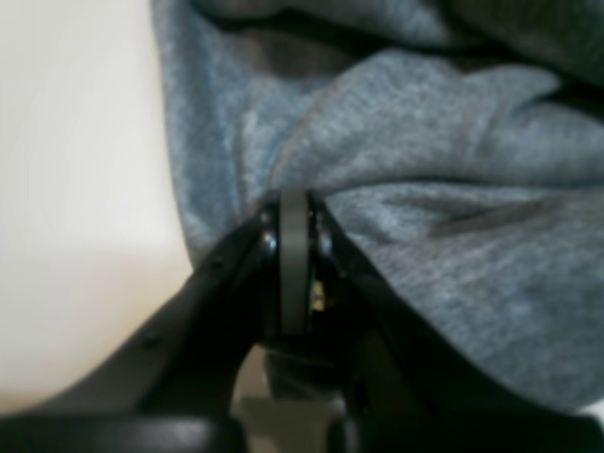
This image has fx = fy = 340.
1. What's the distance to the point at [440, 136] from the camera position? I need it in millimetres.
126
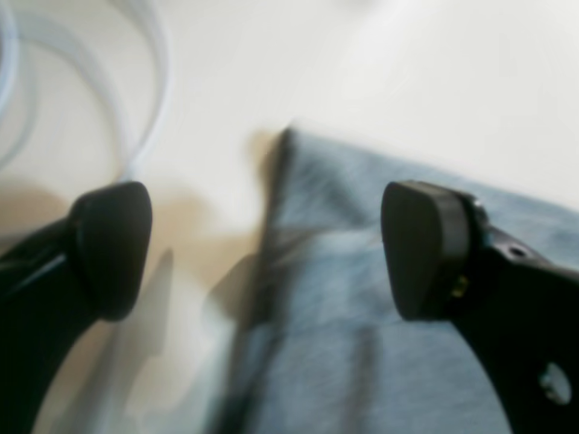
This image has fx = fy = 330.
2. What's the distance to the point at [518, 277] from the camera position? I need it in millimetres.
63
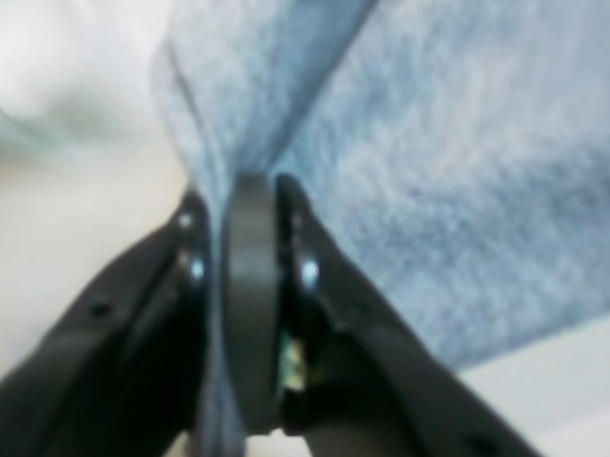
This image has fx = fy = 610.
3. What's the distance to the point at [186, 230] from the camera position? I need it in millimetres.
102
